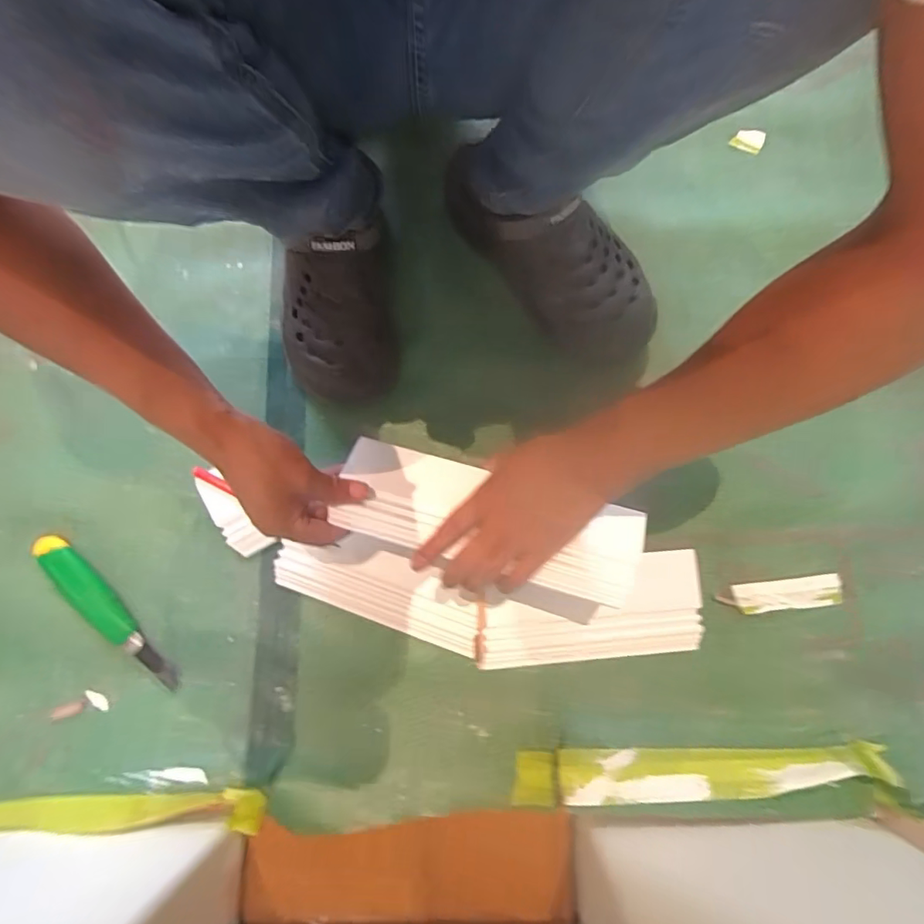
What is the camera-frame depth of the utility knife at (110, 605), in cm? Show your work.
Opposite edges: (38, 539), (177, 688)
True size across the line of sight ≈ 20.6 cm
Size in the image = sqrt((177 - 38)^2 + (688 - 539)^2) = 204 px
Focal length ≈ 530 px
Distance = focal length * true size / size in the image = 530 * 20.6 / 204 = 53.5 cm
